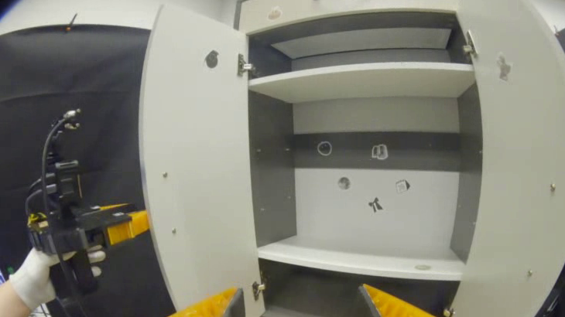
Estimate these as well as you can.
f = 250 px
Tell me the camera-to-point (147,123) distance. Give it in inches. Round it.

about 12 inches

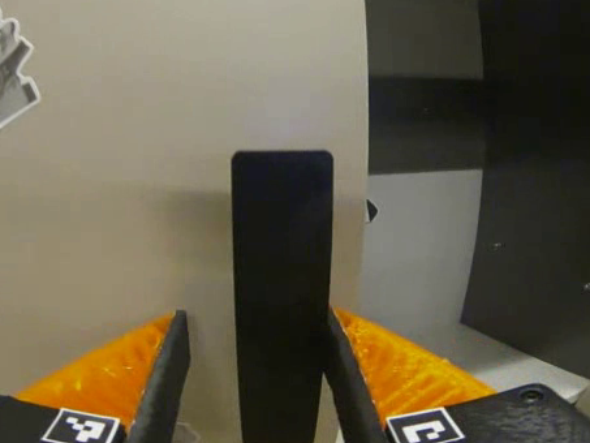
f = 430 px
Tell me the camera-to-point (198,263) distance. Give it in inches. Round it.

about 7 inches

